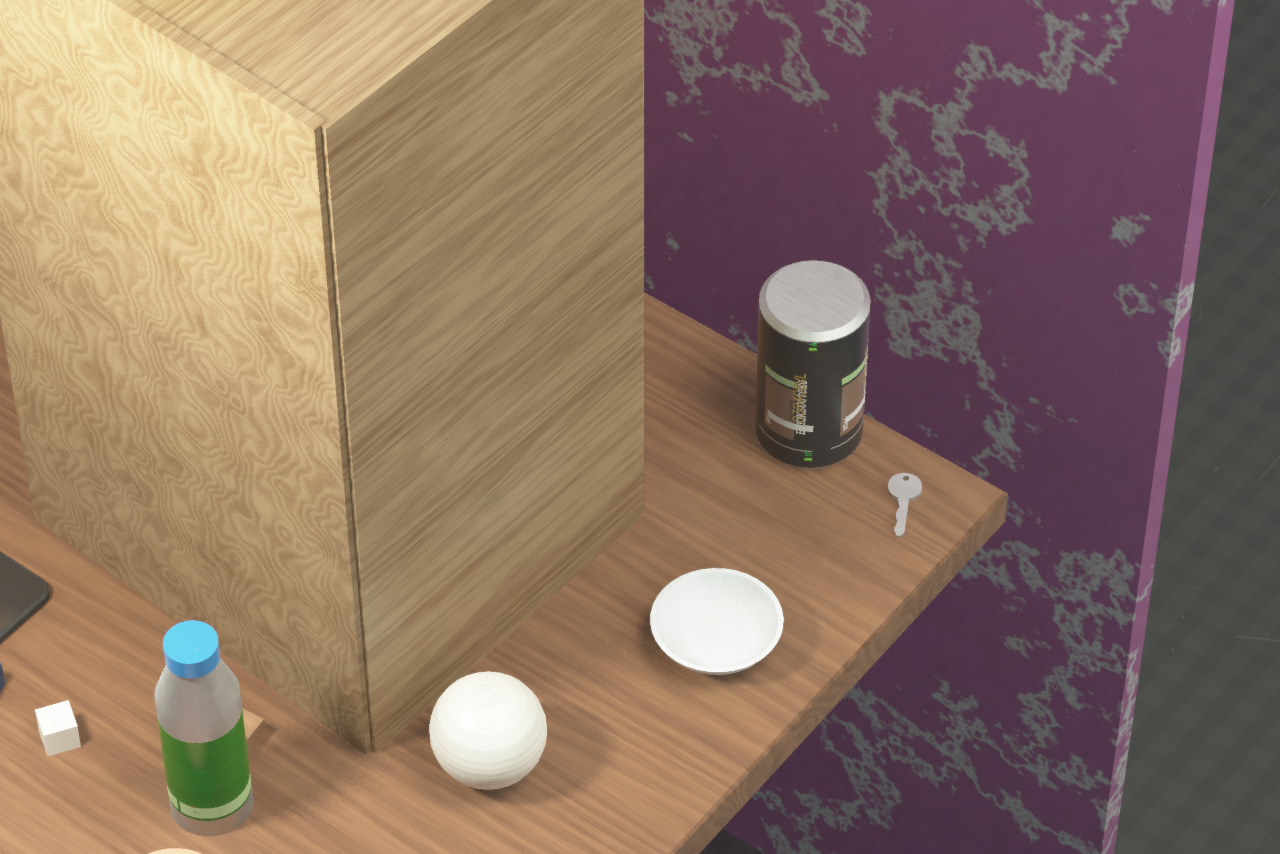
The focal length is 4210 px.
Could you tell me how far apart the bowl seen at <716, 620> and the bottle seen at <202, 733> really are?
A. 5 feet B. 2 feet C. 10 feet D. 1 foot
D
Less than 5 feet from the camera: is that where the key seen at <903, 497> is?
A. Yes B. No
B
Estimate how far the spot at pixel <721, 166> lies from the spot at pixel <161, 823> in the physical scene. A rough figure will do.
2 feet
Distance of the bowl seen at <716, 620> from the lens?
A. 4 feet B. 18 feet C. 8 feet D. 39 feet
C
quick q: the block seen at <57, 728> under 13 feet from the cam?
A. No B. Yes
B
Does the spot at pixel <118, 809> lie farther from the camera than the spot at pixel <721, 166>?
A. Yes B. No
B
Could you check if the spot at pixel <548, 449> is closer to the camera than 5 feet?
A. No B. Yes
A
